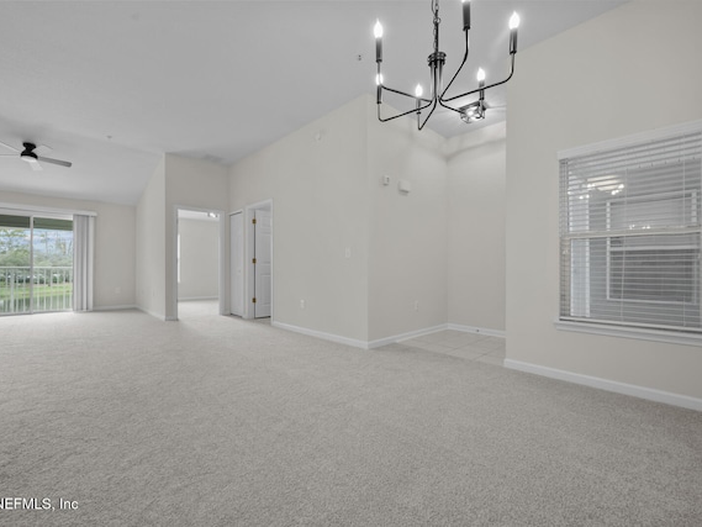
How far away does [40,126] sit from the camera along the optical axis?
14.1 ft

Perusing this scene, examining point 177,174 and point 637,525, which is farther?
point 177,174

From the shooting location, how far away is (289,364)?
3.17 meters

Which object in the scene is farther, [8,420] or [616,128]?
[616,128]

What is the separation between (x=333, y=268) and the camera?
166 inches

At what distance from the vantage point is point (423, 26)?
2.70 meters

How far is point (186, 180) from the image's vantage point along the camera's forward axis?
575cm

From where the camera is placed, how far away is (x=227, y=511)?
49.6 inches

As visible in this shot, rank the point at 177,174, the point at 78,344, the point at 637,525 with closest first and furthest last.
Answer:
the point at 637,525, the point at 78,344, the point at 177,174

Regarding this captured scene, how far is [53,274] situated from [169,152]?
4.11 meters

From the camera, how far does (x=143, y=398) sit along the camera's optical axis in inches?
91.9

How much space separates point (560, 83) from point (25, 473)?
4354 mm

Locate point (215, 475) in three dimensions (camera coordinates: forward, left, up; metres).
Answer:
(1.48, 0.62, -0.97)

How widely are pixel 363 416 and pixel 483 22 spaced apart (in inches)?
123

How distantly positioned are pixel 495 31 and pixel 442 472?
325 cm

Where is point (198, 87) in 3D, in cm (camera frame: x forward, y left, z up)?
(353, 169, 194)

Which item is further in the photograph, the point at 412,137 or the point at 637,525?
the point at 412,137

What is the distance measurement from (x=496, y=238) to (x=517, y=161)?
5.58 feet

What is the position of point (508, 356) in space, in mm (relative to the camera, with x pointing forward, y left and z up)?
(3135, -1474, -868)

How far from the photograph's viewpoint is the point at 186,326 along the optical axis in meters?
5.07

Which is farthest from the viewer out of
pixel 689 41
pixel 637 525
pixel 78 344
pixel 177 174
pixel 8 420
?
pixel 177 174

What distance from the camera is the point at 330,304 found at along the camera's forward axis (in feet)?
13.9

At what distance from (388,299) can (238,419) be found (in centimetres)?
240
